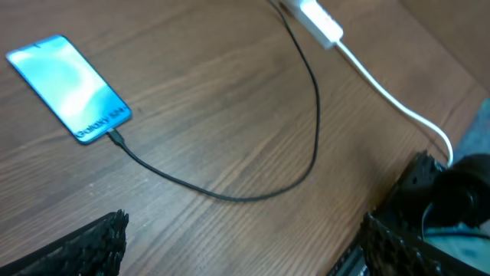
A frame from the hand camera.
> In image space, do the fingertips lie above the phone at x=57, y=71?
no
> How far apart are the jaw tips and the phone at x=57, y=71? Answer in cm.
36.3 cm
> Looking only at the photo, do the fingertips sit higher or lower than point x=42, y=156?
lower
